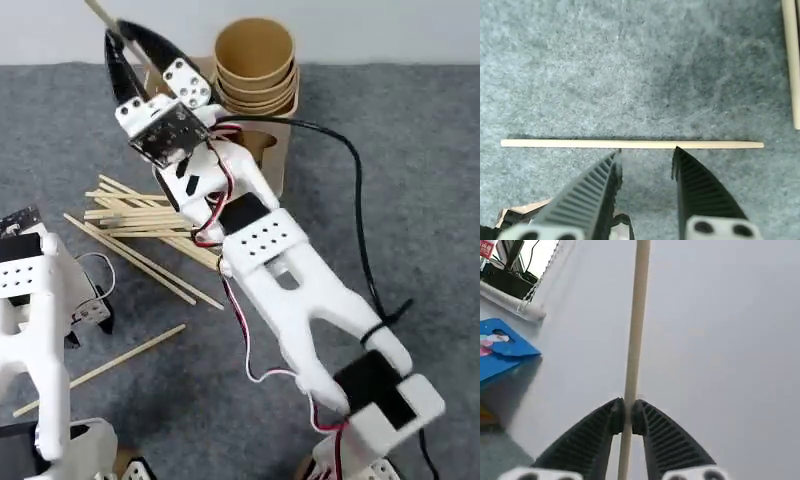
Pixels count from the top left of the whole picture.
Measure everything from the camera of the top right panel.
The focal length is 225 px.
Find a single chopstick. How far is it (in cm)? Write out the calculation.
Position in the image: (630, 144)
Opposite edges: (500, 142), (764, 145)
Span in the image = √((764 - 500)² + (145 - 142)²) = 264 px
Actual span ≈ 20.0 cm
Depth = focal length · actual span / span in the image = 225 · 20.0 / 264 = 17.0 cm
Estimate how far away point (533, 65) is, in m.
0.143
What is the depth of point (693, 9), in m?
0.126
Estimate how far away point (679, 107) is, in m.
0.157
